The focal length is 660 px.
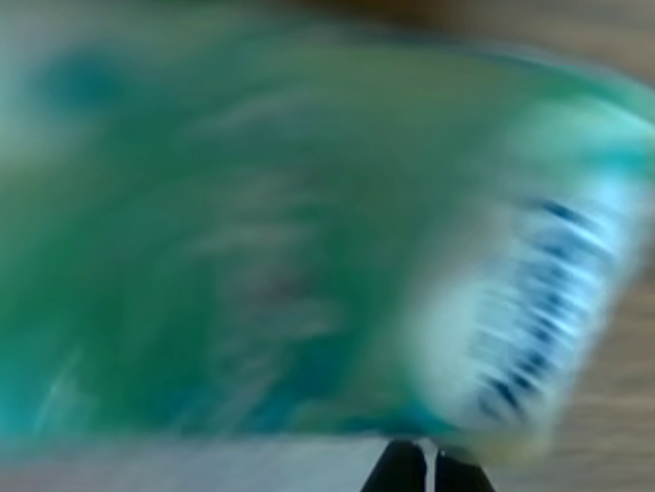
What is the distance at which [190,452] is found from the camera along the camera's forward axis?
120 mm

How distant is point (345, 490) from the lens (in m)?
0.123

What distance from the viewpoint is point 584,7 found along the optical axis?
3.26 inches

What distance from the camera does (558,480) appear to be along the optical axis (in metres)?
0.121

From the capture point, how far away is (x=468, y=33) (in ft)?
0.281

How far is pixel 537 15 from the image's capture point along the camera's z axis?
0.084 metres

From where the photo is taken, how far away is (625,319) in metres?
0.104
